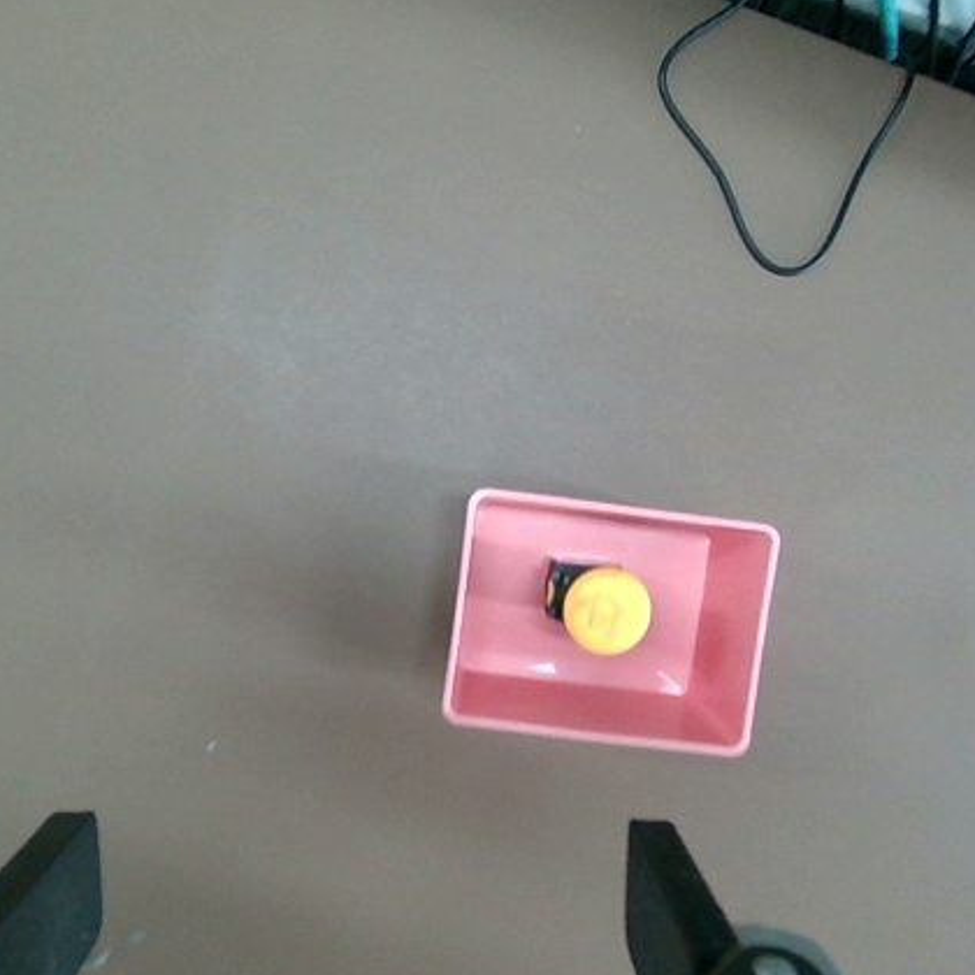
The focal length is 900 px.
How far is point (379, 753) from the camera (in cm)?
48.2
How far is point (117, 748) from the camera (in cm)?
48.0
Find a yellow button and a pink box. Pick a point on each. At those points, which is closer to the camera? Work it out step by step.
Yellow button: pixel (607, 602), depth: about 39.6 cm
Pink box: pixel (674, 695), depth: about 48.1 cm
Comparison: 39.6 < 48.1
Answer: yellow button
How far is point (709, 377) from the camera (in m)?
0.47
